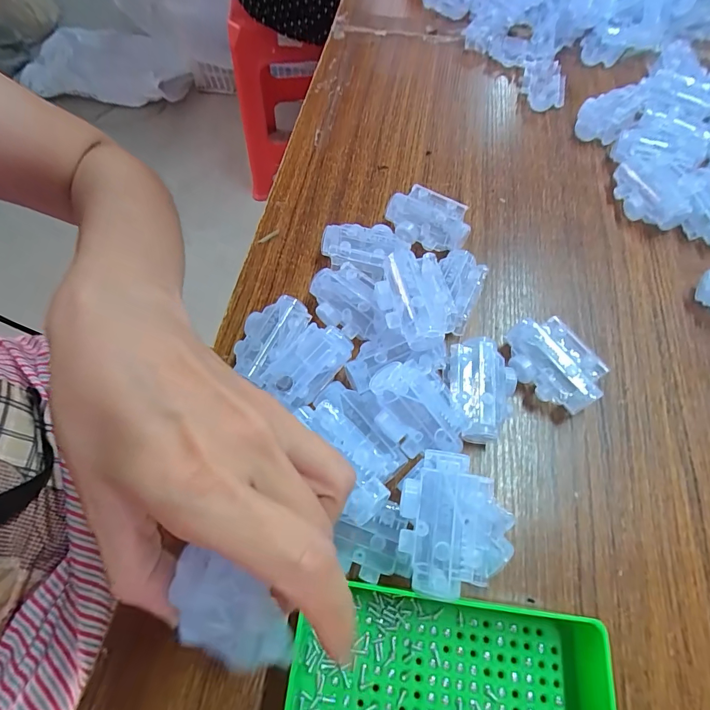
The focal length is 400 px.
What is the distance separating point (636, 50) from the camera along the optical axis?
0.431m

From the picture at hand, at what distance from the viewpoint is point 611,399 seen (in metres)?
0.280

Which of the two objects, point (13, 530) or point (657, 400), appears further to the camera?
point (13, 530)

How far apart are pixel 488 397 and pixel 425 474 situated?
7.3cm

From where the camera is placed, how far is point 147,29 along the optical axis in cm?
122.3

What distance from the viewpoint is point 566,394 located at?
26.1 cm

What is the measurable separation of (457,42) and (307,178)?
26.9cm

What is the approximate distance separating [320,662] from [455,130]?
0.441m

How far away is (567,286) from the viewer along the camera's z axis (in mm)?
319

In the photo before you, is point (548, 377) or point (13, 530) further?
point (13, 530)

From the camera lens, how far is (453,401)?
0.813 feet

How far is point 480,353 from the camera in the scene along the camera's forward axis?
26.8 cm

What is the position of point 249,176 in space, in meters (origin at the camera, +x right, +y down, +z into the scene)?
(-0.421, -0.707, 1.585)

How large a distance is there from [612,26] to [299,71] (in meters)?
1.036

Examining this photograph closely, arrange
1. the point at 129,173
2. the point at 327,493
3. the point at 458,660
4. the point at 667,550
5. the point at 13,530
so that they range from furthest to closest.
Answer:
the point at 13,530 > the point at 129,173 > the point at 667,550 > the point at 458,660 > the point at 327,493

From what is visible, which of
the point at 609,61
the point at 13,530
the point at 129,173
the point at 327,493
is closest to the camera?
the point at 327,493

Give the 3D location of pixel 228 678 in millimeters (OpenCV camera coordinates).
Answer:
(-69, 177, 218)

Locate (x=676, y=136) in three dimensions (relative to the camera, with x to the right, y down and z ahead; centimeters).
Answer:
(28.3, -19.3, 35.1)

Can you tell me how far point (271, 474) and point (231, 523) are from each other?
0.073 feet

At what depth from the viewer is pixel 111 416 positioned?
13.3cm

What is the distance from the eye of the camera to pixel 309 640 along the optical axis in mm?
213

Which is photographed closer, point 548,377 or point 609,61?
point 548,377

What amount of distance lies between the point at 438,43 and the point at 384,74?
0.274ft
